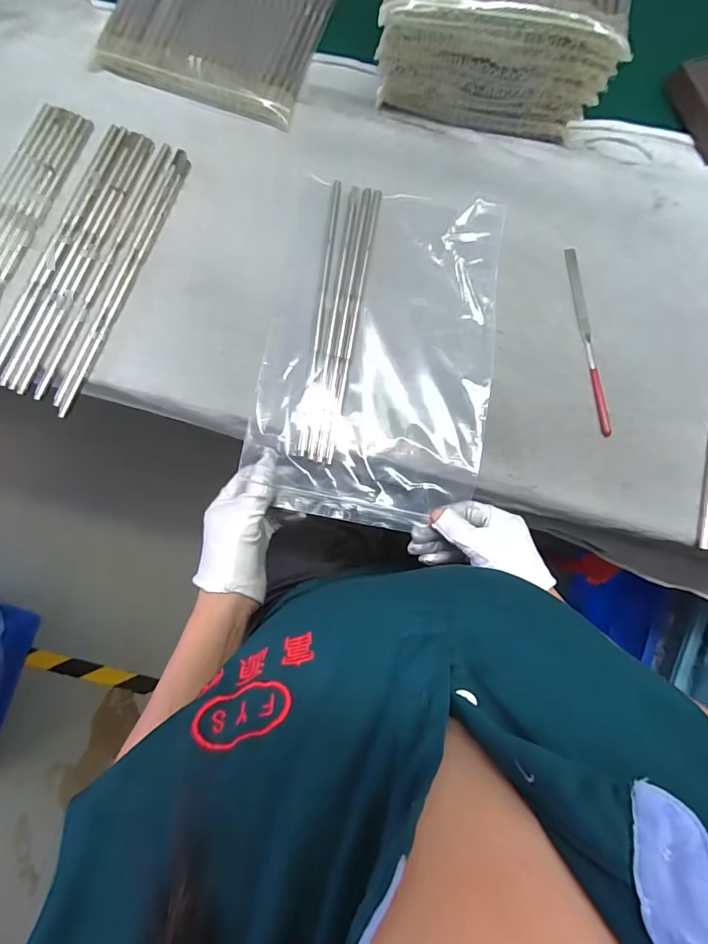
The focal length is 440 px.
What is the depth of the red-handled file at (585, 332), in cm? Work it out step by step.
Opposite edges: (568, 248), (606, 437)
Actual size ~ 17.4 cm
Apparent size = sqrt((606 - 568)**2 + (437 - 248)**2) = 193 px
Distance = focal length * actual size / apparent size = 440 * 17.4 / 193 = 39.7 cm
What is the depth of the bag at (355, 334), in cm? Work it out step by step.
Opposite edges: (405, 195), (351, 521)
Actual size ~ 29.0 cm
Apparent size = sqrt((405 - 351)**2 + (521 - 195)**2) = 330 px
Distance = focal length * actual size / apparent size = 440 * 29.0 / 330 = 38.7 cm
